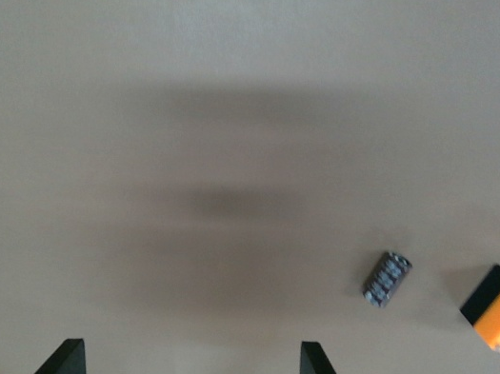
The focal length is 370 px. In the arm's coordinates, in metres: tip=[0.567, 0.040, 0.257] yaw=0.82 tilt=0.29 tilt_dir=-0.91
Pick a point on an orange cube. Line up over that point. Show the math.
Orange cube: pixel (499, 315)
Spot straight below the gripper: (219, 178)
Gap right in the image ≈ 0.314 m
Gap up in the image ≈ -0.146 m
Image right, in the arm's axes = (cos(yaw), sin(yaw)) = (cos(0.82), sin(0.82)) = (0.682, 0.731)
Image up, in the arm's axes = (-sin(yaw), cos(yaw)) = (-0.731, 0.682)
Move = gap right · image right + gap up · image up = 0.314 · (0.682, 0.731) + (-0.146) · (-0.731, 0.682) = (0.321, 0.130) m
Goal = tip + move = (0.567, 0.040) + (0.321, 0.130) = (0.888, 0.170) m
Distance to move = √(0.321² + 0.130²) = 0.346 m
Already lined up (within 0.02 m)? 0.346 ≥ 0.02, so no
